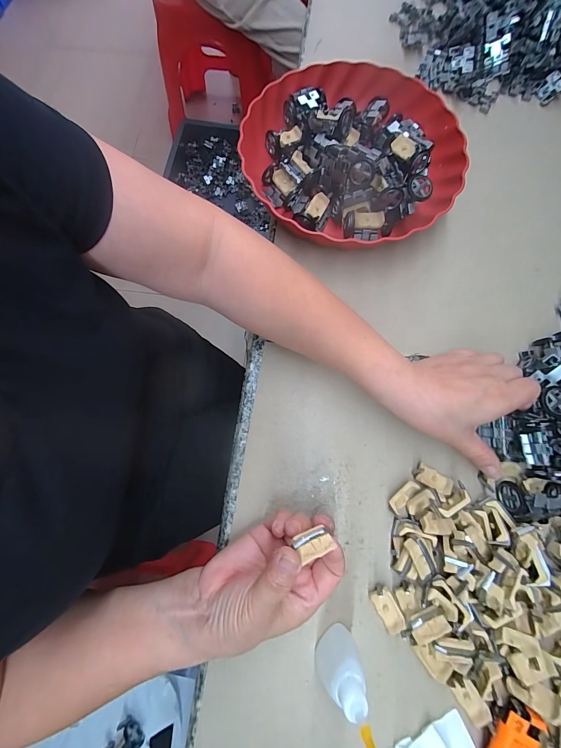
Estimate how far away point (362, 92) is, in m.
0.340
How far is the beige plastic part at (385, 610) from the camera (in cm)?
26.7
